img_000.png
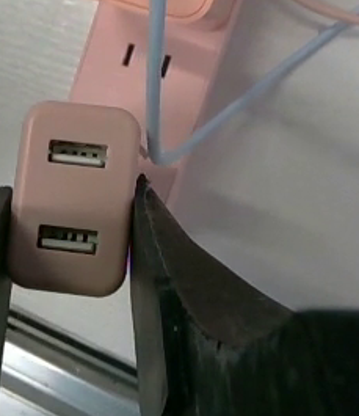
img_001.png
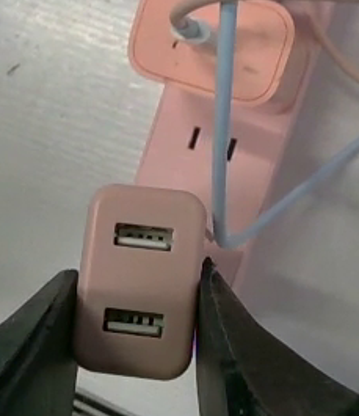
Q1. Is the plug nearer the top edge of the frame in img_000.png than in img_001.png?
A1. Yes

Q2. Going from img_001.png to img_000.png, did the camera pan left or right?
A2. Right

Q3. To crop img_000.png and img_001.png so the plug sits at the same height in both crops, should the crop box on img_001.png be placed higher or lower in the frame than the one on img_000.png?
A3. Lower

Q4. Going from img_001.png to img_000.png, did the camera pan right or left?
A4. Right

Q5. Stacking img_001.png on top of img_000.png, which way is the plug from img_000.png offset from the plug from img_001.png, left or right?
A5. Left

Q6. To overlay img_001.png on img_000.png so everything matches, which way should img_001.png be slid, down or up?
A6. Up

